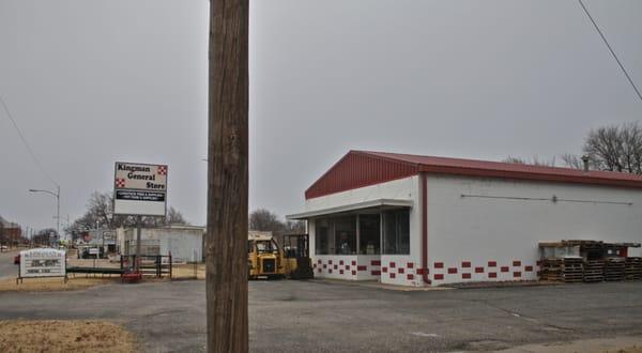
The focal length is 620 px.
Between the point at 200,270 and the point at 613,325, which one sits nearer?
the point at 613,325

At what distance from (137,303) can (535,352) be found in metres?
11.5

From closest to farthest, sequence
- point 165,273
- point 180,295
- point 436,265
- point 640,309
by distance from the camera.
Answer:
point 640,309
point 180,295
point 436,265
point 165,273

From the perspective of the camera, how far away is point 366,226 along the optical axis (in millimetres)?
28875

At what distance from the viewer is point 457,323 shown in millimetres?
12203

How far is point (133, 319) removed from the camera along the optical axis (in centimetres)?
1320

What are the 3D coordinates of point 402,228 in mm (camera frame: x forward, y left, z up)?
(24719, -3240, -2054)

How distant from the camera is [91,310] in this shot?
15039mm

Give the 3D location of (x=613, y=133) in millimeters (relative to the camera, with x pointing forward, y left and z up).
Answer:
(65000, -30458, 4510)

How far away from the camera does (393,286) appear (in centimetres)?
2348

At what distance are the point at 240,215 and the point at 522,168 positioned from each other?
87.1ft

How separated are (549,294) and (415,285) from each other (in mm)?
5798

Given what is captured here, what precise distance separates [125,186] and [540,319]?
22702 mm

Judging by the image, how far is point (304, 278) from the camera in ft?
97.7

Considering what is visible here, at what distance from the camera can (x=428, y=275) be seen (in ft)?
75.5

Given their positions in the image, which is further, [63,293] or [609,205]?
[609,205]

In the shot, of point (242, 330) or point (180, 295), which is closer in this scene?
point (242, 330)

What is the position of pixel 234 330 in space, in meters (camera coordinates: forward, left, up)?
(3.59, 0.50, -0.88)

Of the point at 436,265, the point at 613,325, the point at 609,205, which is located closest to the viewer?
the point at 613,325

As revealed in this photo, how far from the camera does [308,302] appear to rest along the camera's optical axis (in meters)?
16.9

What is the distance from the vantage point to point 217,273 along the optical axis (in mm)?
3617

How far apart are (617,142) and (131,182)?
52126mm

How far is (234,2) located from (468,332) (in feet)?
28.9
